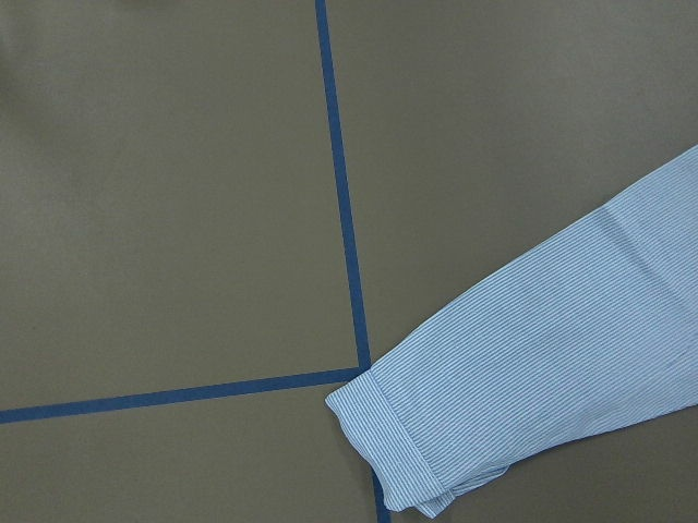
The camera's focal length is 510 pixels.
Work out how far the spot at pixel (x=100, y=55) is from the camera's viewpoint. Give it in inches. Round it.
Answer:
19 in
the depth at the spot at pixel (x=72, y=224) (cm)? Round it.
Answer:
44 cm
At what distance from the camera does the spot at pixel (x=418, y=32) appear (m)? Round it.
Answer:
0.48 m
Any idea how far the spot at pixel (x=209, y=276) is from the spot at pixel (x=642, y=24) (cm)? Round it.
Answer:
46 cm
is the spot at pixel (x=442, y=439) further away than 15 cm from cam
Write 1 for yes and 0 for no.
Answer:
1
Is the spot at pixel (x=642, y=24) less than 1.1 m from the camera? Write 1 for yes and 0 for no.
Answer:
1
